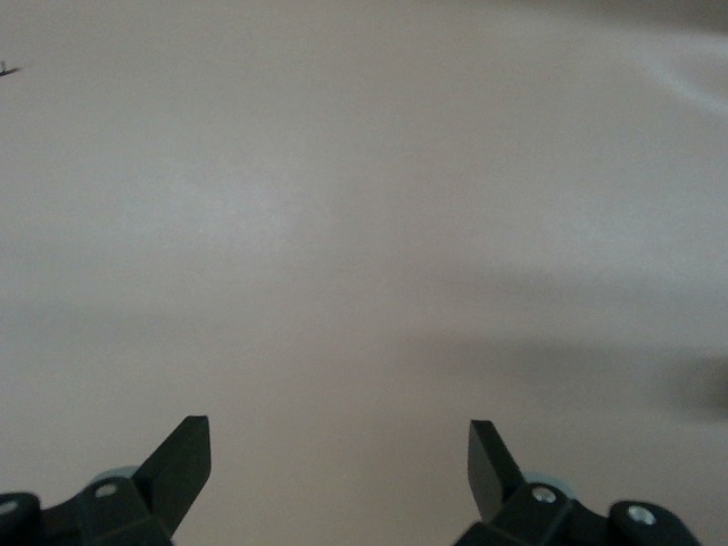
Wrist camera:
- Camera-to-surface at (361, 527) range?
(1) 55.7 centimeters (2) 122.4 centimeters
- 1
- How far is the surface at (286, 350) from me, looking through this camera?
(1) 115.1 centimeters (2) 25.5 centimeters (3) 54.1 centimeters
- 3
- what is distance between the surface at (99, 385) and the surface at (286, 350)
(1) 24.1 centimeters (2) 41.7 centimeters
- 1
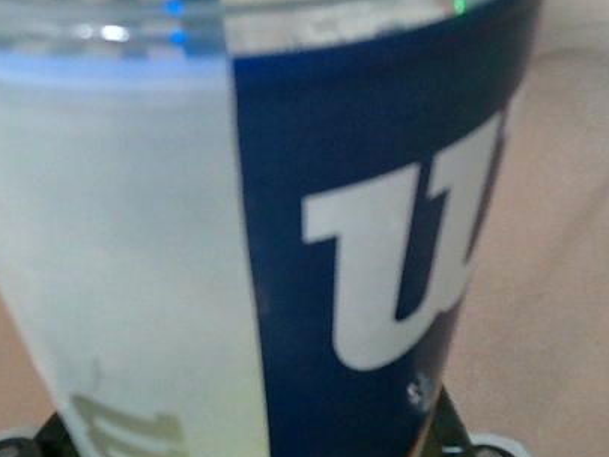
- Camera-to-surface at (429, 18) range?
(1) 18.0 centimeters (2) 12.3 centimeters
- 2
- How far is the surface at (510, 341) from me, looking through this camera?
(1) 26.2 centimeters (2) 14.2 centimeters (3) 7.7 centimeters (4) 48.3 centimeters
- 1
- what is distance between the surface at (472, 305) and the surface at (161, 304)
(1) 21.2 centimeters (2) 9.9 centimeters (3) 4.6 centimeters (4) 45.3 centimeters
- 1
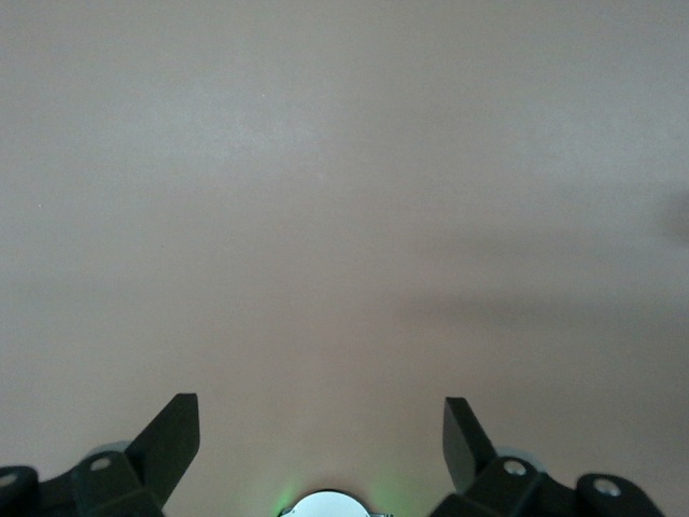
- Camera-to-surface at (530, 473) range?
(1) 2.7 centimeters (2) 10.2 centimeters (3) 20.1 centimeters (4) 5.2 centimeters
- 2
- How far is the surface at (577, 279) from me, looking through this camera?
(1) 7.3 centimeters (2) 62.2 centimeters (3) 30.5 centimeters (4) 14.9 centimeters
- 2
- what is distance between the surface at (383, 479) and the surface at (561, 242)
(1) 48.2 centimeters (2) 31.7 centimeters (3) 73.2 centimeters
- 1
